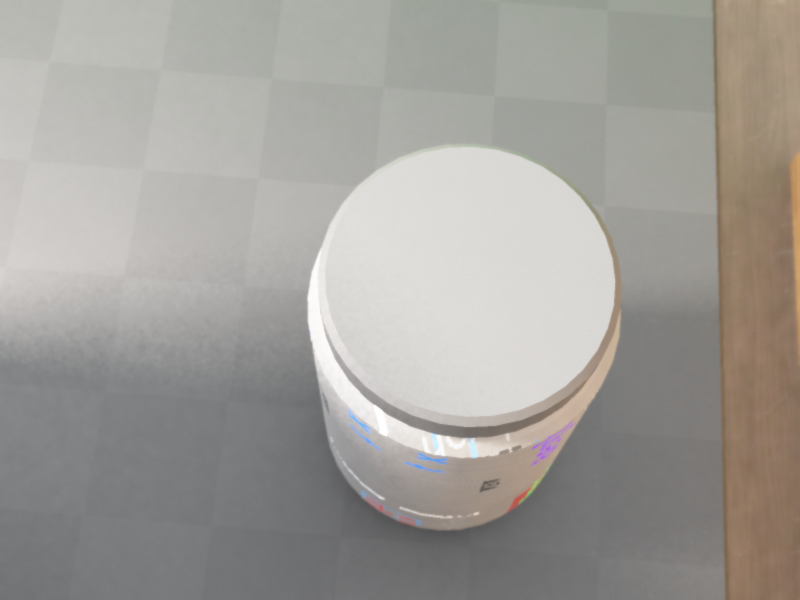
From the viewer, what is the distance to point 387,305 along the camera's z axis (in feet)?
0.933

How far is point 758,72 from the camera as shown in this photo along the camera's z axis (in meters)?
1.178

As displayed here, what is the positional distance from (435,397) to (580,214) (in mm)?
61

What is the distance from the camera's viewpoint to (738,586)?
99.7cm

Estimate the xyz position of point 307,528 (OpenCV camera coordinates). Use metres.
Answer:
(-0.032, 0.078, 0.398)

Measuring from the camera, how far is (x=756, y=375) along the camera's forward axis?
106.4 cm

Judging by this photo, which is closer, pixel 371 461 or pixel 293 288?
pixel 371 461

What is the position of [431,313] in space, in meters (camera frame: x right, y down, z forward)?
(0.008, 0.003, 0.284)

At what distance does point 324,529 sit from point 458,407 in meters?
0.140

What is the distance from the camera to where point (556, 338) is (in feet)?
0.926

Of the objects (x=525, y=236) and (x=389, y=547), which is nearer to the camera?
(x=525, y=236)

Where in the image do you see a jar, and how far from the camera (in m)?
[460,330], 0.282 m

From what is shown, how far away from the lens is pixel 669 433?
413 mm

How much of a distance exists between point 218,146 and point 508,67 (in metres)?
0.120

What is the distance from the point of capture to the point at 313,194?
0.443m

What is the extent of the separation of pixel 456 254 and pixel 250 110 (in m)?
0.192

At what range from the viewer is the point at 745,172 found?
1.138m

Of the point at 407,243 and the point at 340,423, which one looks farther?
the point at 340,423
